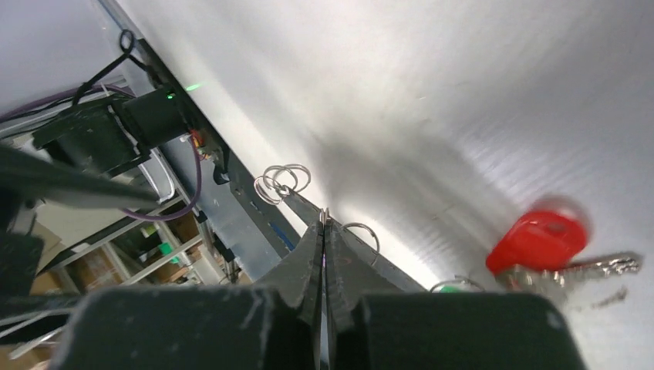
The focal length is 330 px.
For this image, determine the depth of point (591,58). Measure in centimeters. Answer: 8.5 cm
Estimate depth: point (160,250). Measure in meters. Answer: 2.639 m
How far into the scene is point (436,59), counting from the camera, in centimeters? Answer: 11.9 cm
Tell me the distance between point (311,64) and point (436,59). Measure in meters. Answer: 0.078 m
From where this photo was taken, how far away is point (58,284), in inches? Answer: 88.2 in
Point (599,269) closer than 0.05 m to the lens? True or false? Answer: False
